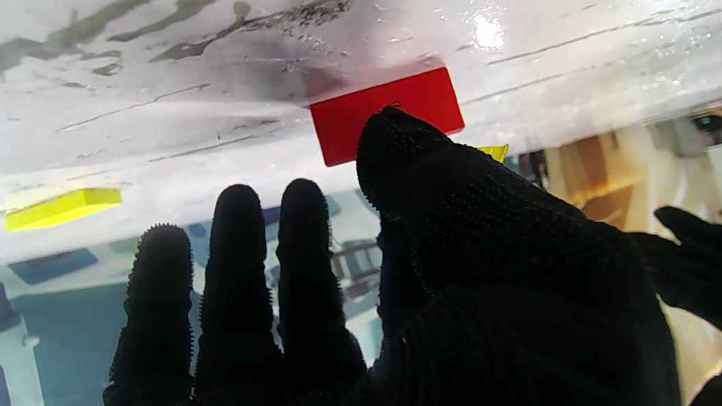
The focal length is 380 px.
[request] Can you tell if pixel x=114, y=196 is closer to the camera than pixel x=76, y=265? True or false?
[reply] True
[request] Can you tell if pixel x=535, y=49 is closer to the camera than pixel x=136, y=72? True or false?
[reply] False
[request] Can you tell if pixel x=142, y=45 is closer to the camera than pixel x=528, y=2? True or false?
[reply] True
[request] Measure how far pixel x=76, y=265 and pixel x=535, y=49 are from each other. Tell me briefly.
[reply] Looks like 59.1 cm.
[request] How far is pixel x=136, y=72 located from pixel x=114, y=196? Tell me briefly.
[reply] Somewhere around 11.0 cm.
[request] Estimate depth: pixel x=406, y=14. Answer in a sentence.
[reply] It's about 7.6 cm away.
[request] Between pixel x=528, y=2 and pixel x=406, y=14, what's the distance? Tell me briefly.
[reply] Straight line: 3.1 cm.
